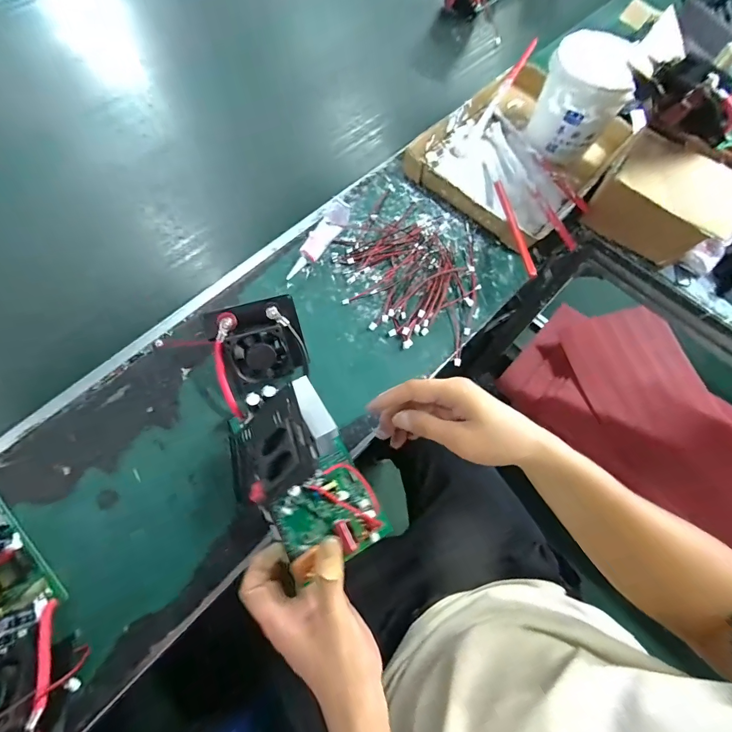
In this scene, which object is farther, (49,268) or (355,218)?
(49,268)

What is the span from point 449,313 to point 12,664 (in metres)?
0.540

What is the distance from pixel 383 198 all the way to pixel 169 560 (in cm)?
53.2

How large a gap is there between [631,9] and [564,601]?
3.192 ft

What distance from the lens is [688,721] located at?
227 mm

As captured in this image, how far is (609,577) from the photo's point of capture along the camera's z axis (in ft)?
1.105

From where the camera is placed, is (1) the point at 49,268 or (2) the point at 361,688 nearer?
(2) the point at 361,688

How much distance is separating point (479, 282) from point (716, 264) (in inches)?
12.94

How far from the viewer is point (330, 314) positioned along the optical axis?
0.474 meters

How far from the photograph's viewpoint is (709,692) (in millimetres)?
254

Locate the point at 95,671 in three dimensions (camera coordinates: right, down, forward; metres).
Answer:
(-0.244, 0.276, 0.333)

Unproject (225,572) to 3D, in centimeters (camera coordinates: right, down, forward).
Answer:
(-14.4, 21.1, 37.7)

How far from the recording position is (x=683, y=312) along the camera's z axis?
0.518 metres

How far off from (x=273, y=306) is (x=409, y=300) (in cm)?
18.1

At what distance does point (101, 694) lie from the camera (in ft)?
1.080

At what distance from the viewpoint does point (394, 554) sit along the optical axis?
19.50 inches

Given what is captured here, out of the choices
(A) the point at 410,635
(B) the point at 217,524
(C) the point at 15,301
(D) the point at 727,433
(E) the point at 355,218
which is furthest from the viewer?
(D) the point at 727,433

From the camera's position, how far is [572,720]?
254 mm

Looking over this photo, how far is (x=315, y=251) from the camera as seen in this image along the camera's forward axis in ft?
1.638

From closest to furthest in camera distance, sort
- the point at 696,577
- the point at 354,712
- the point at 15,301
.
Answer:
the point at 354,712 → the point at 696,577 → the point at 15,301

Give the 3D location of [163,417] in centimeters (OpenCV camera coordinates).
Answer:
(-23.0, 5.8, 41.9)

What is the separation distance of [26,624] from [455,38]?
1.129 m

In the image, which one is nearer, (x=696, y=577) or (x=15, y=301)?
(x=696, y=577)
